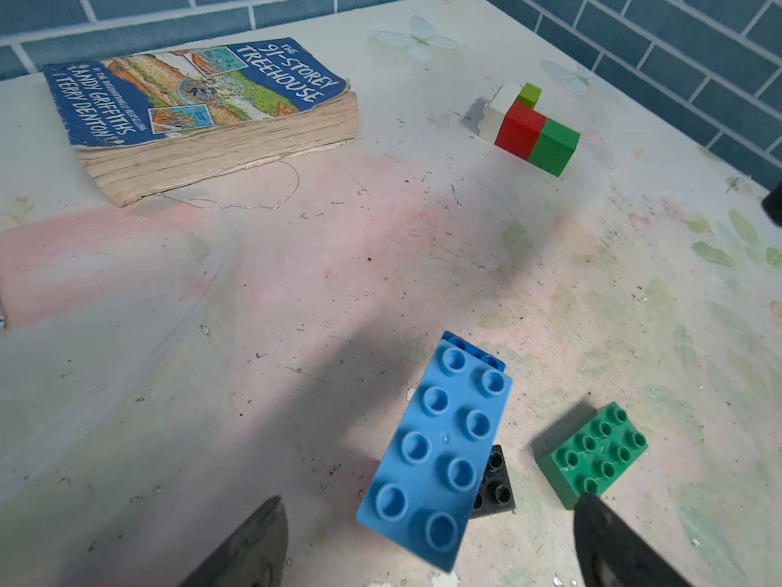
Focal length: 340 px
Input: Swinging the camera left or right would put the green square brick at x=592, y=459 closer to the centre of view. Which is it?
Output: right
Input: Suppose a cable pulls the red square and the green square brick at x=592, y=459 toward the lens at the same speed. Does the red square arrive first?
Output: no
Input: If the blue brick at x=416, y=506 were mistakenly moved to exactly where the green square brick at x=592, y=459 is, would it shift to the left or right?
Output: right
Input: If you kept only the pixel columns with index above width / 2, would the red square still be visible?
Output: yes
Input: Which of the gripper's sides, left or right, faces away from the red square from the wrist camera's view?
Output: left
Input: With view-space z negative in front of the camera, would the red square or the blue brick at x=416, y=506 have a z of greater magnitude? Answer the blue brick at x=416, y=506 or the red square.
Output: the red square
